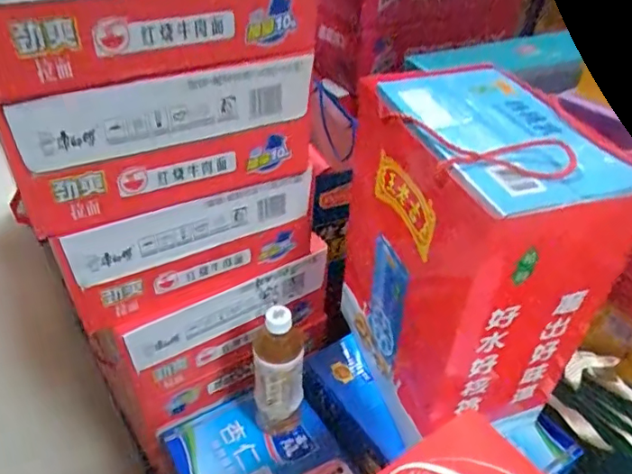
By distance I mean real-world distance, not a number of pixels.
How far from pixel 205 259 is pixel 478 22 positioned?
74.9 cm

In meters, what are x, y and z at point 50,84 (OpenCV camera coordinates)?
(-0.224, -0.129, 0.444)

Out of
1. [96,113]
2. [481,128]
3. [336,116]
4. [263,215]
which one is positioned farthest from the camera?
[336,116]

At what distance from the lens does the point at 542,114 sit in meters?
0.531

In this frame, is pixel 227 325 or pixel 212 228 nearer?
pixel 212 228

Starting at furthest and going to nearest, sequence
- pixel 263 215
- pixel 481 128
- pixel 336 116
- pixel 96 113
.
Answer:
pixel 336 116, pixel 263 215, pixel 481 128, pixel 96 113

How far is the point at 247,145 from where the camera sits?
0.562 metres

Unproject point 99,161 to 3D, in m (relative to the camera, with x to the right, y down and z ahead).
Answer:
(-0.195, -0.068, 0.473)

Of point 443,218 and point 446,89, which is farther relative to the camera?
point 446,89

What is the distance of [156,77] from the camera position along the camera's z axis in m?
0.473

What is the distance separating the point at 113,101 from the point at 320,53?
50.6 cm

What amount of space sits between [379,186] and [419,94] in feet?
0.342

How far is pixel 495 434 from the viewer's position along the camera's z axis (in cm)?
48.8

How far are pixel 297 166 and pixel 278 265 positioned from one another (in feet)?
0.468

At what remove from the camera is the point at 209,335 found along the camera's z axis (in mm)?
677

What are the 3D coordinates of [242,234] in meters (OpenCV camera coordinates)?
(-0.089, -0.003, 0.629)

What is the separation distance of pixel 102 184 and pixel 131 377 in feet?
0.949

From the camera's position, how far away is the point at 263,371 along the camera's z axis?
0.628 meters

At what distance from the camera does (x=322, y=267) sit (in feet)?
2.439

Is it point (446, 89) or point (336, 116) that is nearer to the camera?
point (446, 89)

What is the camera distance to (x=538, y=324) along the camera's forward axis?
512 mm

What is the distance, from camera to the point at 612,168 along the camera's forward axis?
0.446 metres

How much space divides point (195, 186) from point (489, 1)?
2.485 ft
